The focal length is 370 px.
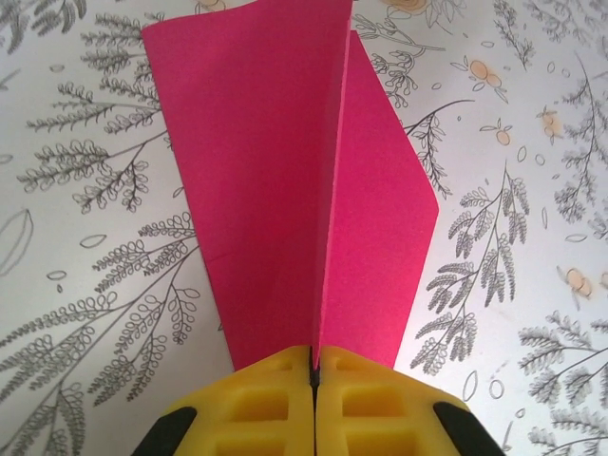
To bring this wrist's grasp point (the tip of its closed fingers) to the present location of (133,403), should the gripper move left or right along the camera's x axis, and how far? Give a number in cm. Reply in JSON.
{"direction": "left", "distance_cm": 4.8}

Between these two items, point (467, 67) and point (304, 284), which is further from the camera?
point (467, 67)

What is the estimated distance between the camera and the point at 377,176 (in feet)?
0.487

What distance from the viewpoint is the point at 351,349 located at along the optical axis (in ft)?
0.397

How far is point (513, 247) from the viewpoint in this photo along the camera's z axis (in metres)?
0.159

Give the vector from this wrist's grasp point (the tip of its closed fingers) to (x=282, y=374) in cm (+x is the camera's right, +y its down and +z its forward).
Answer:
(-0.7, -0.5, -1.9)

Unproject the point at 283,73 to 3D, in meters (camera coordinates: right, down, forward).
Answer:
(-0.010, -0.063, 0.151)

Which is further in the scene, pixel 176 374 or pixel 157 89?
pixel 157 89

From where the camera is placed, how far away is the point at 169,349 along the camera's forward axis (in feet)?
0.347

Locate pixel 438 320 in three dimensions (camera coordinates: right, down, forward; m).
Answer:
(0.048, 0.034, 0.135)

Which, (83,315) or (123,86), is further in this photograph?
(123,86)

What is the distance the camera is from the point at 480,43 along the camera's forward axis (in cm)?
20.6

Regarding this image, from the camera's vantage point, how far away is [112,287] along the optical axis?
0.107m

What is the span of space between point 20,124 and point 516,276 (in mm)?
189

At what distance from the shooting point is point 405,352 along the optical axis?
127mm

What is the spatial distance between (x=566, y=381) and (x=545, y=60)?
0.183 metres

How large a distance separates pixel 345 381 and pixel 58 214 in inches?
3.79

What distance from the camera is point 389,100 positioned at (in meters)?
0.166

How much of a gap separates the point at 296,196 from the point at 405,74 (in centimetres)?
9.1

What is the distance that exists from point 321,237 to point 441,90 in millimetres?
107

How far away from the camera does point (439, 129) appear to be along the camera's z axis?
171 mm

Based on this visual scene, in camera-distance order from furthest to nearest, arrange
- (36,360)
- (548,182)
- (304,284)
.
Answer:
(548,182)
(304,284)
(36,360)

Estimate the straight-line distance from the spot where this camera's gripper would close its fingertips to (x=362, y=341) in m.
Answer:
0.034

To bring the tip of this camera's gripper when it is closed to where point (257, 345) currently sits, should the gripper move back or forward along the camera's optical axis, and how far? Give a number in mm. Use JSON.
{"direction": "forward", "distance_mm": 18}

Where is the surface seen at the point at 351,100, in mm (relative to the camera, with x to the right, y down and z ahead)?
(19, -55, 159)

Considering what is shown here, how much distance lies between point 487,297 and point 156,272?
0.402ft

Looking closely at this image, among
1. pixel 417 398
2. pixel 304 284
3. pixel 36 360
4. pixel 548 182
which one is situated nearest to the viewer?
pixel 417 398
